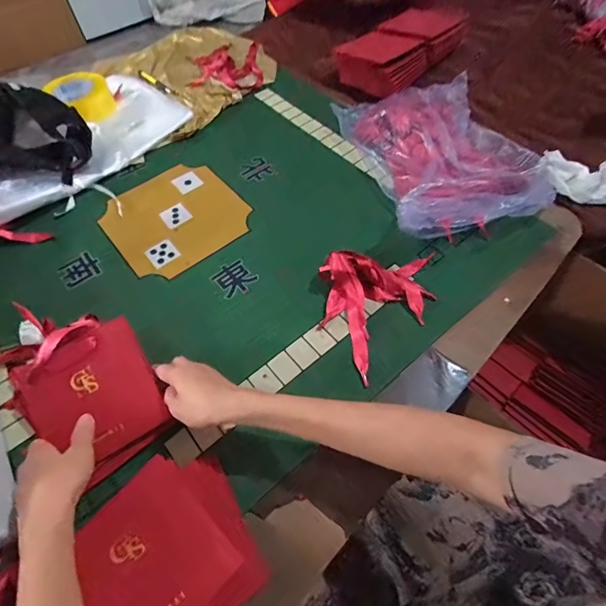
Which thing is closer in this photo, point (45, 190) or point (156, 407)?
point (156, 407)

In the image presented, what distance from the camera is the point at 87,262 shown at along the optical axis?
59.2cm

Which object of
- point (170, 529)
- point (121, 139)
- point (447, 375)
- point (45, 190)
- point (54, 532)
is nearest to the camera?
point (54, 532)

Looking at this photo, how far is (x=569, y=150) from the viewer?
75.0 centimetres

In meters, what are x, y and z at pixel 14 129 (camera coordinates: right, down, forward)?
(-0.506, -0.303, 0.665)

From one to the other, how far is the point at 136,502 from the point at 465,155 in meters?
0.70

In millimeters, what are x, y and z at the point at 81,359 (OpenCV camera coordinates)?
(-261, 67, 448)

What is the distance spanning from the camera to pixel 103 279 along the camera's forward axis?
1.885 ft

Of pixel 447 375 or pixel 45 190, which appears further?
pixel 45 190

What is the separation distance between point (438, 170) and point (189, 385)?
49.3cm

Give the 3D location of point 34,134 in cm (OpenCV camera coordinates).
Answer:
(-46.7, -29.3, 65.9)

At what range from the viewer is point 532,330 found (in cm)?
78.1

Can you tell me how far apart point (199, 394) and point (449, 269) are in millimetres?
480

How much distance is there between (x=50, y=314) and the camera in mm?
543

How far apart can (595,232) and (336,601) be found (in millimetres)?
686

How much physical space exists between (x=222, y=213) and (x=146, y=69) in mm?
491

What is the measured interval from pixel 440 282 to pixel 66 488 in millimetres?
616

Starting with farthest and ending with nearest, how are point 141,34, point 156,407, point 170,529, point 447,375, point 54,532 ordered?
point 141,34 → point 447,375 → point 156,407 → point 170,529 → point 54,532

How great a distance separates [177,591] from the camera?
0.33 metres

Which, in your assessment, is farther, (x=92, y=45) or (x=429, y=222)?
(x=92, y=45)

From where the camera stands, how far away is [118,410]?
0.44 m

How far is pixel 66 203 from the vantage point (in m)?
0.64

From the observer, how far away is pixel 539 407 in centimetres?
69.6
